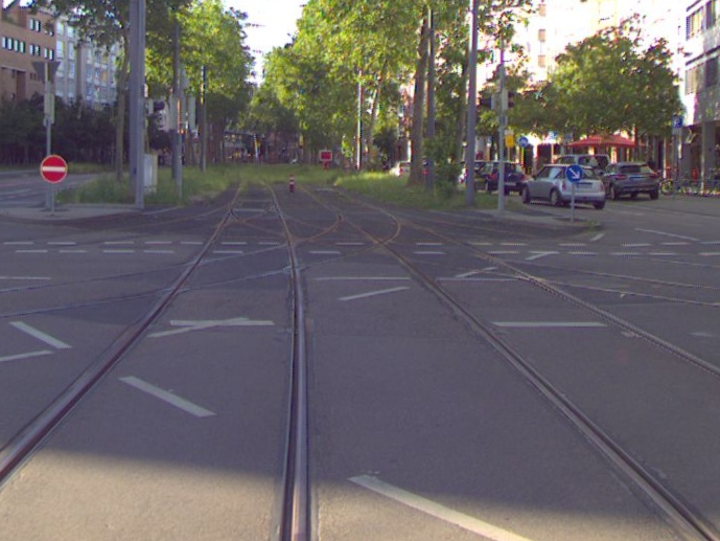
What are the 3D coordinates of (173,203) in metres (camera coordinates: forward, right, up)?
(29.30, -5.36, 1.83)

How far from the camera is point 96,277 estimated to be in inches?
478

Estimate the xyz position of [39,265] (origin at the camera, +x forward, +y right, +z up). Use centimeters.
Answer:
(1333, -425, 5)

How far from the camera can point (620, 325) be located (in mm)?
10110

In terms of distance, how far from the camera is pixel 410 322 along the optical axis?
9721mm

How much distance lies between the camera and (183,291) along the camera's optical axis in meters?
11.3

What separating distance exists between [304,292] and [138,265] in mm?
3320

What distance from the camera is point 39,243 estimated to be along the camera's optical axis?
53.2ft

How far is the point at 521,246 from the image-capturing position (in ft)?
59.4

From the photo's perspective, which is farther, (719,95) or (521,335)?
(719,95)

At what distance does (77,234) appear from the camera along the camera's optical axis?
59.8 ft

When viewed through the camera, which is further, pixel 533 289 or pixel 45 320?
pixel 533 289

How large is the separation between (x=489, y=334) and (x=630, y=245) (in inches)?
409

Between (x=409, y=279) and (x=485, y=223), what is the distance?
11016 mm

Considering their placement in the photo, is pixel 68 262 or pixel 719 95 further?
pixel 719 95

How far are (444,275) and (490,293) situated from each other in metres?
1.60

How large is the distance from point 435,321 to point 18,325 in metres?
3.76

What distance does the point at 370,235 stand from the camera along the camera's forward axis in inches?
765

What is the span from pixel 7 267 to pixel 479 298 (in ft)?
19.3

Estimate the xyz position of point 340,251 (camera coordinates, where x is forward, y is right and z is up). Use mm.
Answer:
(16426, -358, 291)

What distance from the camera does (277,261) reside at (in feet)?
48.3

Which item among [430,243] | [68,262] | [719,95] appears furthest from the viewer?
[719,95]

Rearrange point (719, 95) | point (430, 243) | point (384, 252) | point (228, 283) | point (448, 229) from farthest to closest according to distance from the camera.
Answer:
point (719, 95)
point (448, 229)
point (430, 243)
point (384, 252)
point (228, 283)
